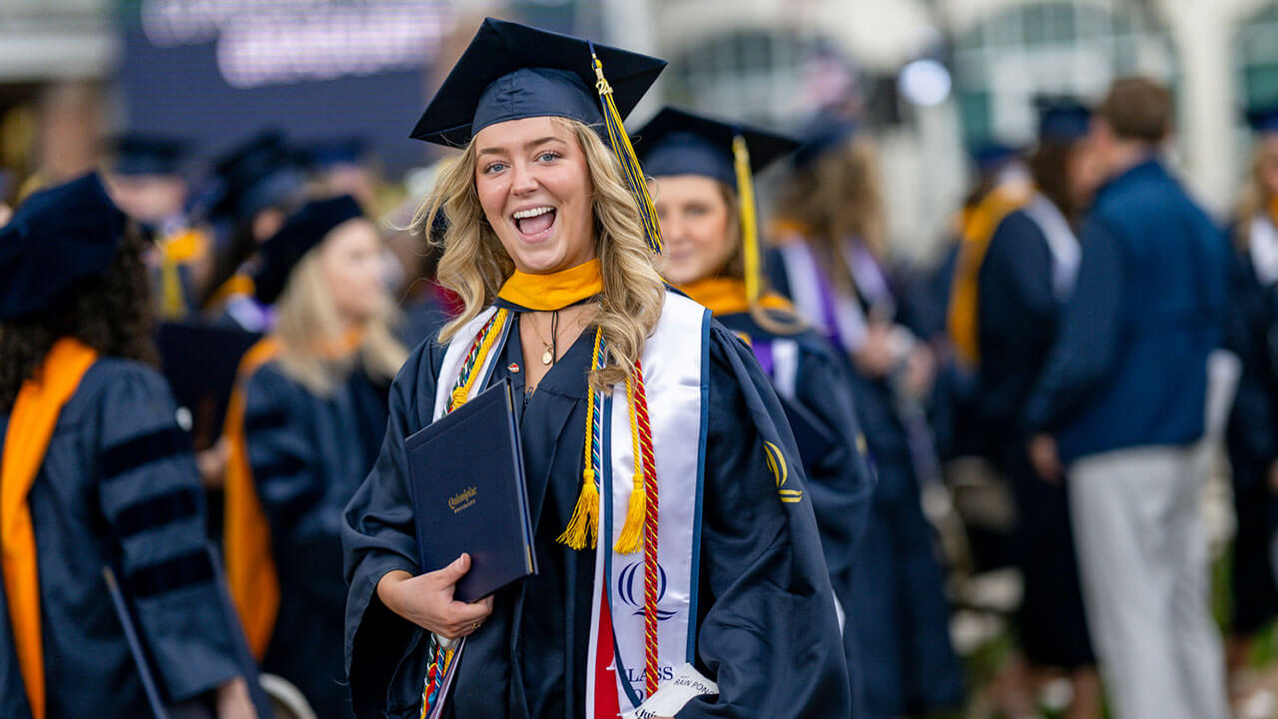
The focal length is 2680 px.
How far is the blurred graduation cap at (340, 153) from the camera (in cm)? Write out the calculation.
Edges: (304, 158), (372, 146)
True size ≈ 38.8 cm
Size in the image = √((372 - 304)² + (158 - 146)²) = 69 px
Depth = focal length · true size / size in the image = 2680 · 38.8 / 69 = 1507.0 cm
